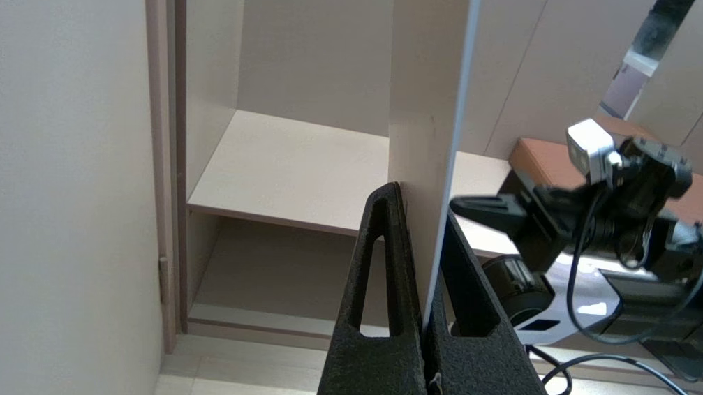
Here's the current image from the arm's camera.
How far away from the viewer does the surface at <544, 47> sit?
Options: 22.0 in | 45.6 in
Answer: 45.6 in
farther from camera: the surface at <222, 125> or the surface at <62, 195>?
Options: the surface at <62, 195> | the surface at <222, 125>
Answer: the surface at <222, 125>
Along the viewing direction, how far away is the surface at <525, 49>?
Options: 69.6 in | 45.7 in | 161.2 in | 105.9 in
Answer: 45.7 in
